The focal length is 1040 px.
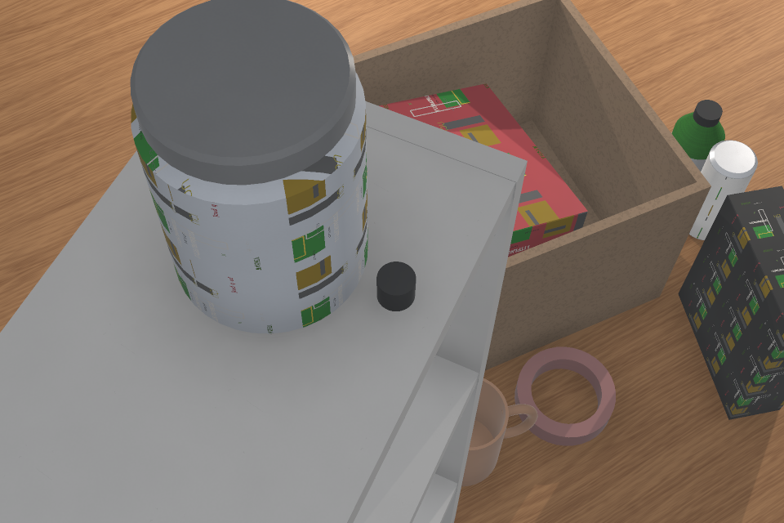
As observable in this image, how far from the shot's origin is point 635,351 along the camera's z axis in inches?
45.99

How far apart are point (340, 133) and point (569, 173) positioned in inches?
37.68

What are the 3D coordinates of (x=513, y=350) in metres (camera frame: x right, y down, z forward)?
(0.134, 0.099, 1.143)

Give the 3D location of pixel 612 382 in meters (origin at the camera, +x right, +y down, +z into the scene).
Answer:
(0.238, 0.130, 1.122)

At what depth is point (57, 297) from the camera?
18.02 inches

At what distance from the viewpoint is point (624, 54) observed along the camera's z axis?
4.602ft

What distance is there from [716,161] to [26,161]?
830mm

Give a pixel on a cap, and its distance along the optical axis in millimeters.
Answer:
[396,286], 446 millimeters

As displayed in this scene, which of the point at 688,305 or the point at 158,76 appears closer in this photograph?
the point at 158,76

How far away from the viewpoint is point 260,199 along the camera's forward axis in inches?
14.20

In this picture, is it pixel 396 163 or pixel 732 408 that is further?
pixel 732 408

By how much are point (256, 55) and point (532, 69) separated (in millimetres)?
915

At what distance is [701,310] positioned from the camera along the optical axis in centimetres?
114.9

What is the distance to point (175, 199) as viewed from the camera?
1.219 ft

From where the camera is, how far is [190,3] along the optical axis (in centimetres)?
144.3

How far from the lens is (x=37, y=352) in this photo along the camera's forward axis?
444 millimetres

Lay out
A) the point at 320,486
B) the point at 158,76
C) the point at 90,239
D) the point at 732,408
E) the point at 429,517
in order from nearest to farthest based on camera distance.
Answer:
the point at 158,76 → the point at 320,486 → the point at 90,239 → the point at 429,517 → the point at 732,408

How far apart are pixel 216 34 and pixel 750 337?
80.4 centimetres
